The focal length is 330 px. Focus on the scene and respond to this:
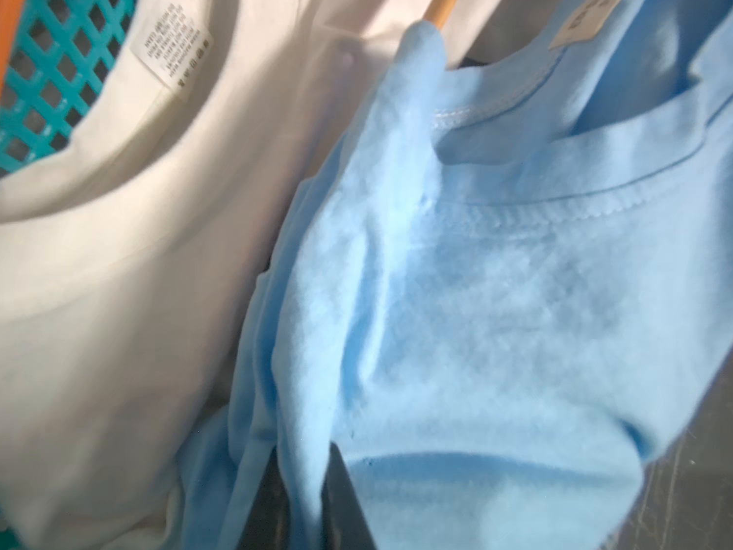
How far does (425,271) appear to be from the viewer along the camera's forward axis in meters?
0.099

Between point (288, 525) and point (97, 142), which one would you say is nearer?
point (288, 525)

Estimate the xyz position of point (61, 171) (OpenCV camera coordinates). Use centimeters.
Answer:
(-10.9, -3.5, 10.0)

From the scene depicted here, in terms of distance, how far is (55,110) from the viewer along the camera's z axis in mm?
99

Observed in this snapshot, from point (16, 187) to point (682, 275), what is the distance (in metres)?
0.203

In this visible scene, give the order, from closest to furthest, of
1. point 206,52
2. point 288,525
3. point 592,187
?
1. point 288,525
2. point 592,187
3. point 206,52

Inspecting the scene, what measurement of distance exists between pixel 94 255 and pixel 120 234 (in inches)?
0.42

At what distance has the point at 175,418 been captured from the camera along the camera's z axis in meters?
0.121

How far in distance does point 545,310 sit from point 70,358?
0.152 m

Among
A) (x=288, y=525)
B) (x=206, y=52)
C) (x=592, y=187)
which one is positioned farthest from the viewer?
(x=206, y=52)

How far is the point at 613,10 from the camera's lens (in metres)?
0.111

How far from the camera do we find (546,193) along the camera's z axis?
10.0cm

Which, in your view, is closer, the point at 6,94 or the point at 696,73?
the point at 6,94

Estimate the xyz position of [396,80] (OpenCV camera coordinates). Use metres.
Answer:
(0.007, -0.050, 0.092)

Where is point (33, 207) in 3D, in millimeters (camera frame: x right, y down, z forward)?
(-111, -21, 93)

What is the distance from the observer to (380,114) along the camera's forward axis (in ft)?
0.297

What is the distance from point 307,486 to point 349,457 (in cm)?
2.8

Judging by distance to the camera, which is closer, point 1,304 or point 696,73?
point 1,304

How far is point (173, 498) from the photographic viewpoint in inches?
4.92

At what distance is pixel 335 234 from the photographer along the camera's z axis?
8.8 centimetres

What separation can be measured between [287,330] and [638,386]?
0.102m

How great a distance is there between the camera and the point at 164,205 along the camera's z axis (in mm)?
114

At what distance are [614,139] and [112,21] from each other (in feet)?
0.553
